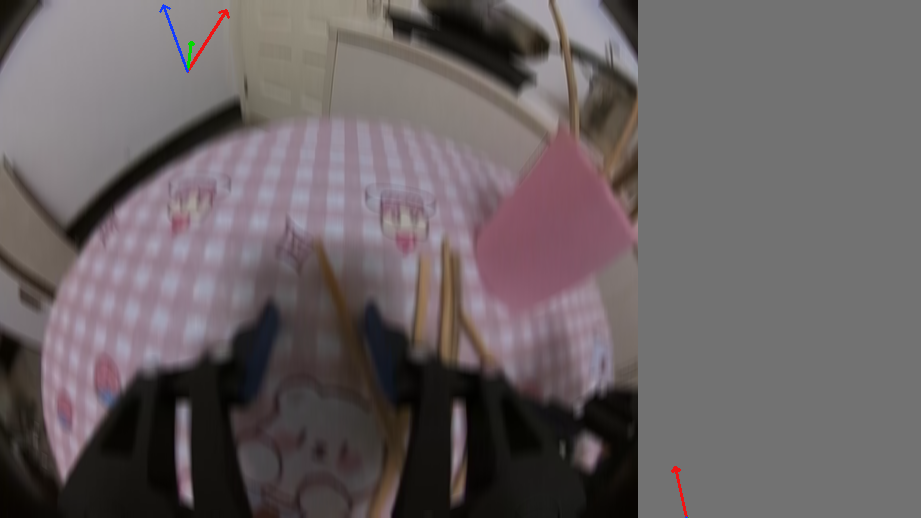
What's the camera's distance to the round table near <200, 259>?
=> Roughly 0.137m
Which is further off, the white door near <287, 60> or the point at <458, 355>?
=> The white door near <287, 60>
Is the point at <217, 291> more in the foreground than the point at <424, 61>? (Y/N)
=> Y
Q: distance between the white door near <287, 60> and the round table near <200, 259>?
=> Roughly 1.208m
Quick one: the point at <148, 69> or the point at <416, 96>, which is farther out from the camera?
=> The point at <148, 69>
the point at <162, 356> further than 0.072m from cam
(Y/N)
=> Y
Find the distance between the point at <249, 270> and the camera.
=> Roughly 0.137m
